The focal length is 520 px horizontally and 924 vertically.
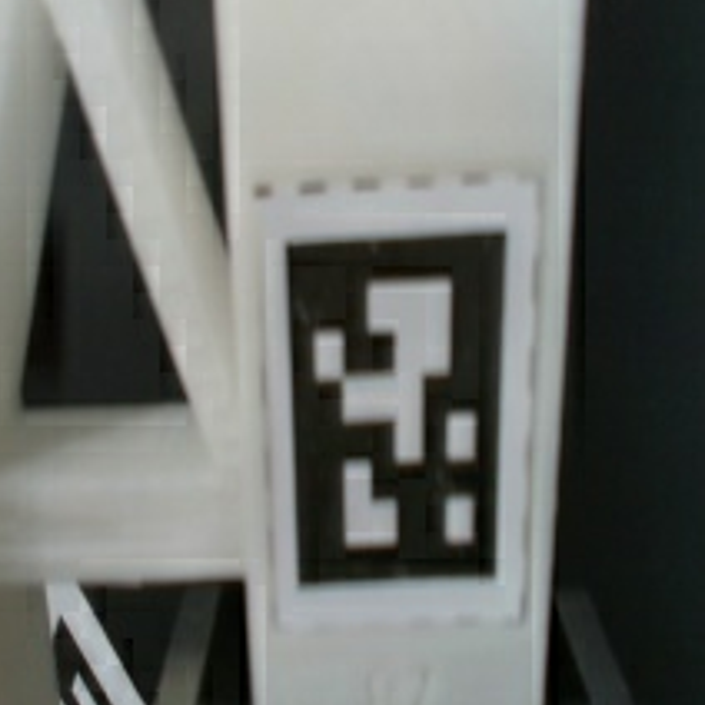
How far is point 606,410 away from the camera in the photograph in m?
0.125

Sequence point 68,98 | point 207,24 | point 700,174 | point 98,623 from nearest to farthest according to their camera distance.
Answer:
point 700,174 < point 207,24 < point 68,98 < point 98,623

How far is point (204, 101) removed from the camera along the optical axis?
0.146 meters

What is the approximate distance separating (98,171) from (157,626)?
0.085m

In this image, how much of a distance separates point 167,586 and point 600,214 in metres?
0.142

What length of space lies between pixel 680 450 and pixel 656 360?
1.3 centimetres

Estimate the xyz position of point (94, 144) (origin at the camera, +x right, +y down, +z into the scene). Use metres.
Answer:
(-0.079, -0.036, 0.161)

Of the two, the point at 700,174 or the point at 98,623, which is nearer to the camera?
the point at 700,174

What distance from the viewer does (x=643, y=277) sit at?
11.8cm

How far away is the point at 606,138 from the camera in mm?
117

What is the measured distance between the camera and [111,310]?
0.545ft

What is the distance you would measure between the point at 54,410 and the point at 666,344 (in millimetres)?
183

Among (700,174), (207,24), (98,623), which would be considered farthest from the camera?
(98,623)

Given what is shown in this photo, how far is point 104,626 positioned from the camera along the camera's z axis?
7.23 inches

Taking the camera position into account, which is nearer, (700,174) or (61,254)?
(700,174)

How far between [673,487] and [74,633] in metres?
0.189

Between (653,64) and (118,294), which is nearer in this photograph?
(653,64)

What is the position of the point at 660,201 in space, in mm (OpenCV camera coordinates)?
(67, -19, 115)

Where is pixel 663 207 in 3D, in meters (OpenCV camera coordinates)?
(0.068, -0.018, 0.115)

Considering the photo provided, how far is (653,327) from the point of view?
119 mm

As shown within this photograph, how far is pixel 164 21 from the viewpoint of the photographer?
0.147 m

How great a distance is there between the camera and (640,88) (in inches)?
4.48
